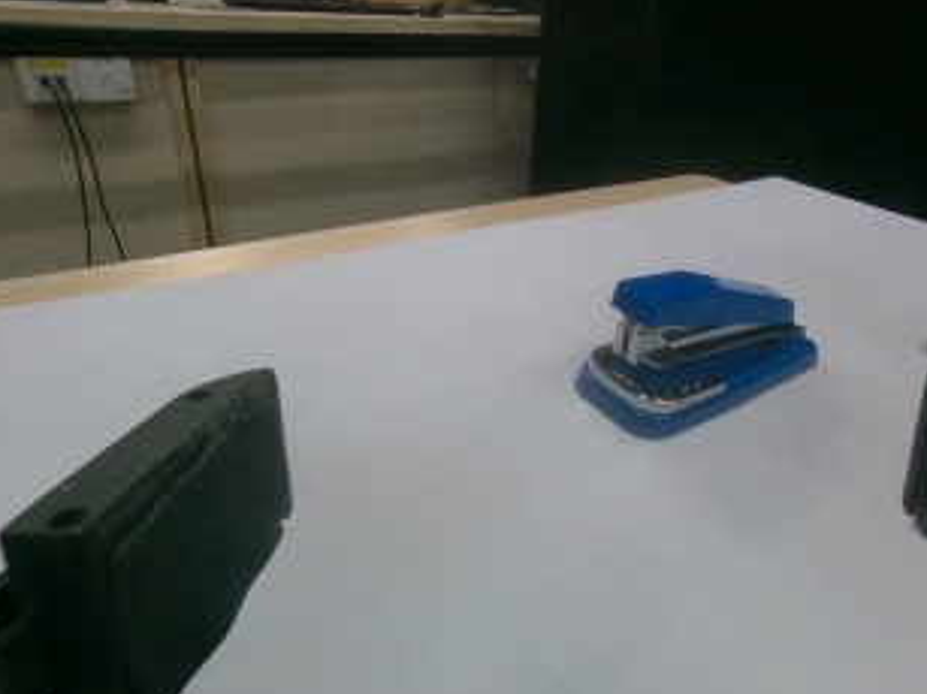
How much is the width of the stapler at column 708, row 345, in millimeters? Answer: Approx. 69 millimeters
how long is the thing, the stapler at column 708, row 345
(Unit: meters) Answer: Approx. 0.108 meters
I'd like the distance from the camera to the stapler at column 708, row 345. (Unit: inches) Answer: Approx. 12.2 inches
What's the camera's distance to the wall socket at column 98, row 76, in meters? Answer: Approx. 1.181 meters
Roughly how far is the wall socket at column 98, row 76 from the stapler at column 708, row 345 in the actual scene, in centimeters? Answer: Approx. 132.5 centimeters
